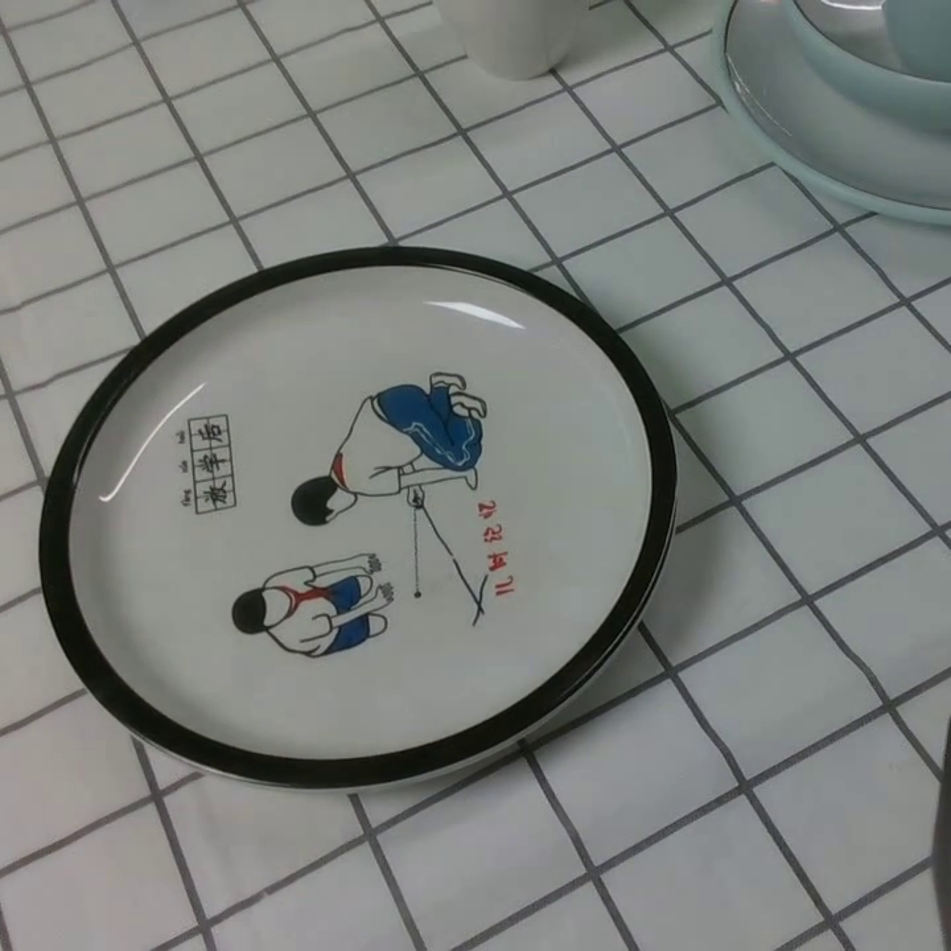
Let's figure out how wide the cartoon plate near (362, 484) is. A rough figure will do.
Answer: 19 cm
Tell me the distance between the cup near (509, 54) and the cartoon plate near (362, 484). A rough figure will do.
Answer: 20 cm
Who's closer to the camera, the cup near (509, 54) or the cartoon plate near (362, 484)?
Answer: the cartoon plate
